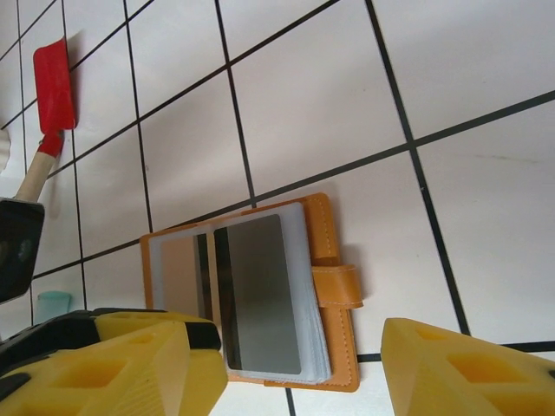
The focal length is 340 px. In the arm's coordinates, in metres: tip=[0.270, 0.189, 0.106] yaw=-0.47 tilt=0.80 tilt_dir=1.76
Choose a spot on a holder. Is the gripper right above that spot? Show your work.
Holder: pixel (338, 287)
Going straight down, the gripper lands at: (384, 300)
Offset right in the picture ≈ -0.019 m
Offset up in the picture ≈ 0.007 m
Picture right, in the arm's axes = (cos(yaw), sin(yaw)) = (cos(-0.47), sin(-0.47)) = (0.892, -0.453)
Picture up, in the arm's axes = (-sin(yaw), cos(yaw)) = (0.453, 0.892)
Move = offset right × picture right + offset up × picture up = -0.019 × (0.892, -0.453) + 0.007 × (0.453, 0.892) = (-0.014, 0.015) m
Target = tip + move = (0.270, 0.189) + (-0.014, 0.015) = (0.256, 0.204) m
Distance to move = √((-0.014)² + 0.015²) = 0.021 m
Lined up (within 0.02 m)? 0.021 ≥ 0.02, so no
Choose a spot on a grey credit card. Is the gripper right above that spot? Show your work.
Grey credit card: pixel (261, 295)
Going straight down, the gripper lands at: (384, 300)
Offset right in the picture ≈ -0.065 m
Offset up in the picture ≈ 0.002 m
Picture right, in the arm's axes = (cos(yaw), sin(yaw)) = (cos(-0.47), sin(-0.47)) = (0.892, -0.453)
Picture up, in the arm's axes = (-sin(yaw), cos(yaw)) = (0.453, 0.892)
Move = offset right × picture right + offset up × picture up = -0.065 × (0.892, -0.453) + 0.002 × (0.453, 0.892) = (-0.057, 0.031) m
Target = tip + move = (0.270, 0.189) + (-0.057, 0.031) = (0.213, 0.220) m
Distance to move = √((-0.057)² + 0.031²) = 0.065 m
Lined up (within 0.02 m)? 0.065 ≥ 0.02, so no
